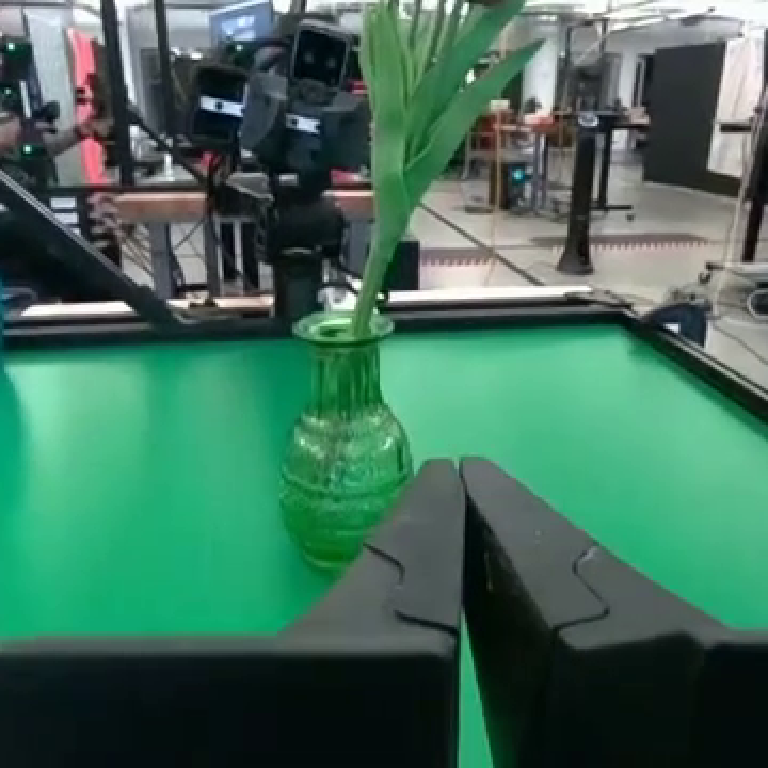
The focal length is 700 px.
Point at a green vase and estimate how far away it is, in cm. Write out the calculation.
Pixel: (348, 457)
Edge pixels: (290, 439), (407, 446)
Apparent size = sqrt((407 - 290)^2 + (446 - 439)^2) = 117 px
True size: about 5.9 cm
Depth = focal length * true size / apparent size = 700 * 5.9 / 117 = 35.3 cm
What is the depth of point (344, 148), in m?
0.555
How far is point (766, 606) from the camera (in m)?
0.341
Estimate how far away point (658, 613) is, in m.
0.062
